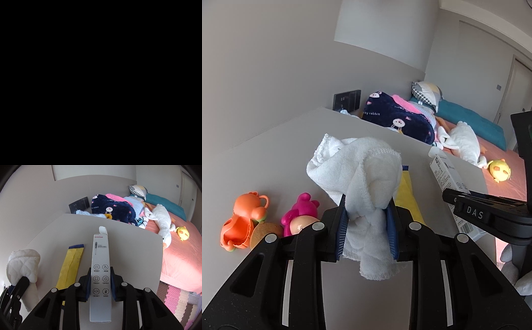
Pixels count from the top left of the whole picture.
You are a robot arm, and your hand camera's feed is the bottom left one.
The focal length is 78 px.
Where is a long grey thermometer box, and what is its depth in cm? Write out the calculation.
Pixel: (100, 266)
Endpoints: (90, 274), (110, 274)
Apparent size = 110 - 90 = 20 px
True size ≈ 2.6 cm
Depth = focal length · true size / apparent size = 78 · 2.6 / 20 = 10.1 cm
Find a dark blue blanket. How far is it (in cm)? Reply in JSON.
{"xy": [113, 208], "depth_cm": 39.8}
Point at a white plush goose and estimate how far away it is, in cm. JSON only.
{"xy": [162, 222], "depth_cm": 55.3}
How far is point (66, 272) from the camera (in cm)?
13.5
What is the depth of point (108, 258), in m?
0.11
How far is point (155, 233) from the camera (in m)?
0.20
